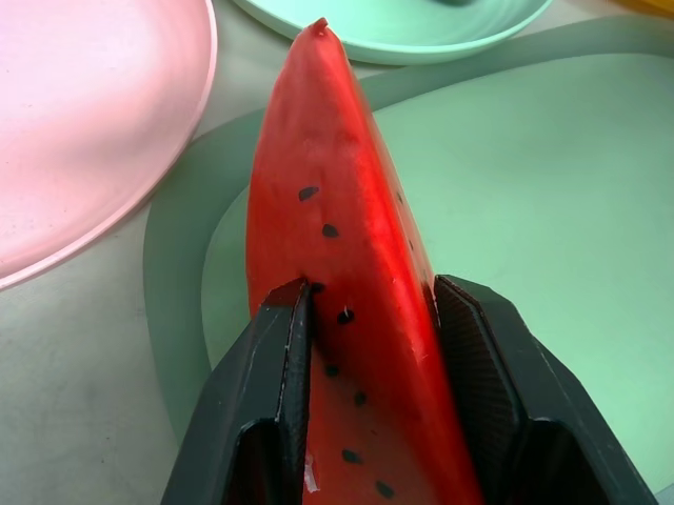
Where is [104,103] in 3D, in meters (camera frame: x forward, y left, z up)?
(0.164, 0.093, 0.060)

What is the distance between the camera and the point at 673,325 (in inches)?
6.52

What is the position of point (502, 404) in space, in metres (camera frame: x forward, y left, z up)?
(0.061, -0.025, -0.022)

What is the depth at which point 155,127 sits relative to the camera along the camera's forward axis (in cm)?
15.7

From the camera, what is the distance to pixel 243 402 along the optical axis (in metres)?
0.06

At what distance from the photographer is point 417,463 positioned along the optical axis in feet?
0.23

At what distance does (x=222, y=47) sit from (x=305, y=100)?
116 mm

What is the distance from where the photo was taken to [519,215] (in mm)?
174

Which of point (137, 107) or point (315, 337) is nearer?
point (315, 337)

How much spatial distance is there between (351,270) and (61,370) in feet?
0.35

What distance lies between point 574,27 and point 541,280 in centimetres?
15.1

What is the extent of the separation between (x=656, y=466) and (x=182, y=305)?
0.17m

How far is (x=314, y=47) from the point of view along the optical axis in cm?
9.1

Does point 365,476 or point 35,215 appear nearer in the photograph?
point 365,476

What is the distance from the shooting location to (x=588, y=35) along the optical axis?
0.22 meters

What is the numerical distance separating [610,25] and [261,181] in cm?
22.8

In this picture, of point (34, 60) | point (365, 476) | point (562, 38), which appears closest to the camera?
point (365, 476)

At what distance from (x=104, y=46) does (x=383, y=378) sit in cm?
18.3

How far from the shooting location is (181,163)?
15.8cm

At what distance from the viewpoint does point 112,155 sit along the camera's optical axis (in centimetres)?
15.4

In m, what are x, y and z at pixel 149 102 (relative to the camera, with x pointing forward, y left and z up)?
(0.163, 0.074, 0.060)

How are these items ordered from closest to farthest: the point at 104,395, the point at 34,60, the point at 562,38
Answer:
the point at 104,395 → the point at 34,60 → the point at 562,38
